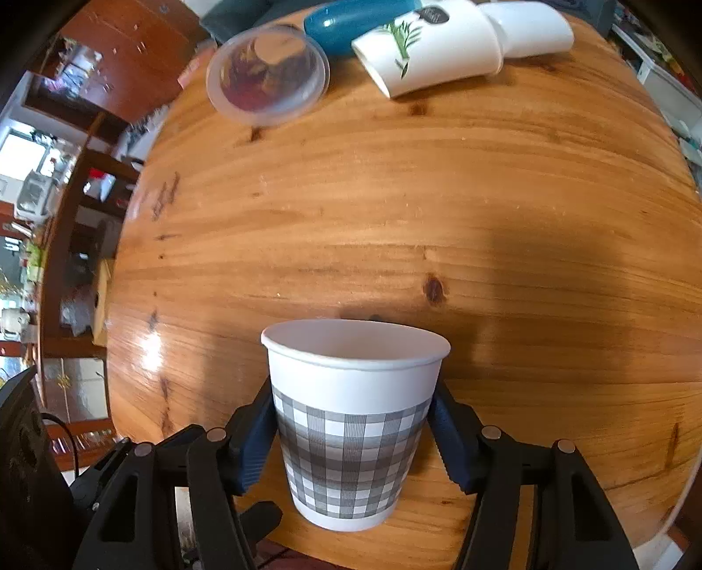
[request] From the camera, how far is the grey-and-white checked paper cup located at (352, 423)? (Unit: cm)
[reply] 7.8
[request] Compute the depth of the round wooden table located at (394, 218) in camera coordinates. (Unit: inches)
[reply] 6.2
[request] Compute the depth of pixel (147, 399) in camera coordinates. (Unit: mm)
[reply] 211
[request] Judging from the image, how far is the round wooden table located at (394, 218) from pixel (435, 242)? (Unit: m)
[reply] 0.028
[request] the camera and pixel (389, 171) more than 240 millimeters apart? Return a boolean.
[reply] false
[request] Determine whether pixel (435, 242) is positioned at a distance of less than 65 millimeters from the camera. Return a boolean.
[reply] false
